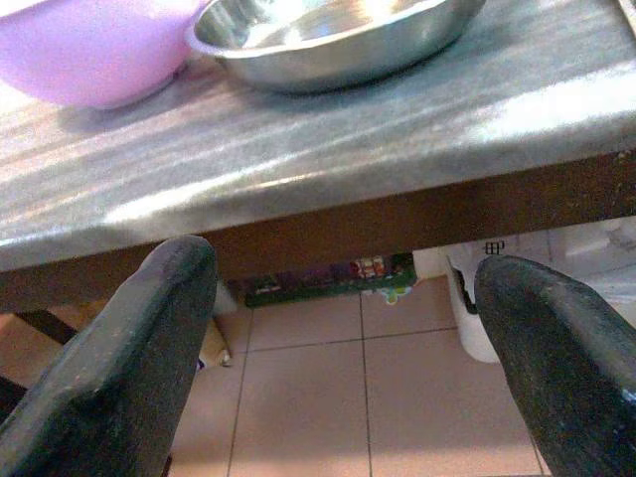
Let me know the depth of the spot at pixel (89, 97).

The depth is 0.217 m.

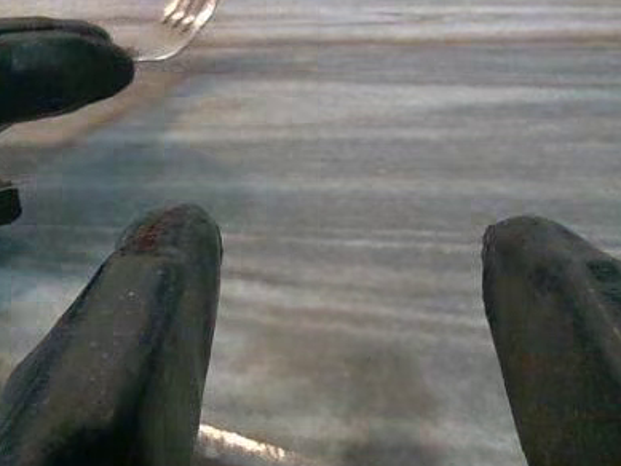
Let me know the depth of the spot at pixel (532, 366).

The depth is 0.085 m.

